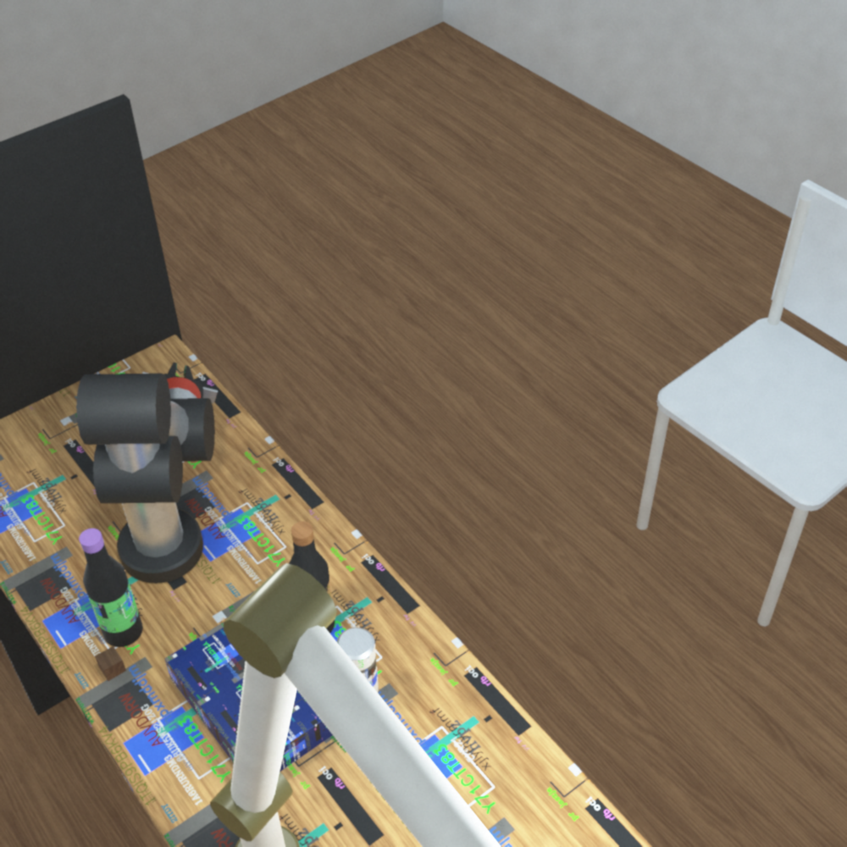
> How far is it from the bottle at x=109, y=592 over to the cube at x=110, y=663? Tell me briefly.
Around 0.4 ft, point to point.
> How far is it from the point at x=196, y=395 over to the point at x=738, y=586? Tell me briefly.
Around 5.0 ft, point to point.
> How far is it from the point at x=618, y=581 over to the point at x=445, y=805? Tell me briefly.
Around 6.5 ft, point to point.
